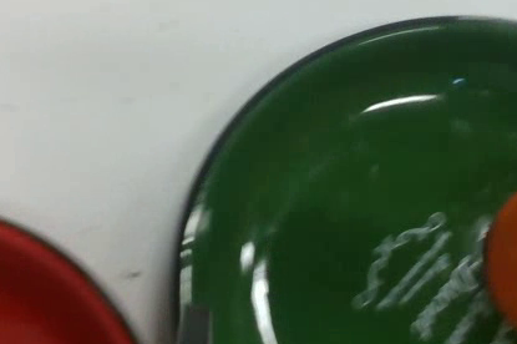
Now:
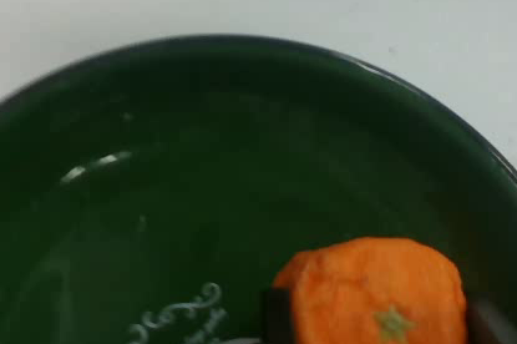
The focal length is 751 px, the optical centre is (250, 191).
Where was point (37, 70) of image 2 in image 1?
[277, 54]
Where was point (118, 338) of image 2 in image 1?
[367, 255]
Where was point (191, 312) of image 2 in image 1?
[422, 235]
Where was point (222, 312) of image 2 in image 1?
[448, 233]
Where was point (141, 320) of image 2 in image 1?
[383, 243]
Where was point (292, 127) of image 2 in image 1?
[494, 88]
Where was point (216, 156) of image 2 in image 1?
[431, 114]
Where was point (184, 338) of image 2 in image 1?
[420, 255]
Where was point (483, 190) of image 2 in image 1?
out of view
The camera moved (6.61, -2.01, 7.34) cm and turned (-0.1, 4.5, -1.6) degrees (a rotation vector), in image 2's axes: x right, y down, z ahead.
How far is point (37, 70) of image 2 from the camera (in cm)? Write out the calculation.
Match in image 1: (277, 54)
Lens distortion: small
Without the rotation = (277, 54) rotated by (0.1, -4.5, 1.6) degrees = (222, 53)
Shift in x = 222 - 37 = 185 px
Pixels from centre = 222 - 250 = -28 px
Depth = (focal length * move right - pixels from centre * move ahead) / shift = (751 * 6.61 - (-28) * 7.34) / 185 = (4964.11 - (-205.52)) / 185 = 5169.63 / 185 = 27.9 cm
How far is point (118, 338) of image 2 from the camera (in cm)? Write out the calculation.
Match in image 1: (367, 255)
Lens distortion: small
Without the rotation = (367, 255) rotated by (0.1, -4.5, 1.6) degrees = (305, 256)
Shift in x = 305 - 118 = 187 px
Pixels from centre = 305 - 250 = 55 px
Depth = (focal length * move right - pixels from centre * move ahead) / shift = (751 * 6.61 - 55 * 7.34) / 187 = (4964.11 - 403.7) / 187 = 4560.41 / 187 = 24.4 cm
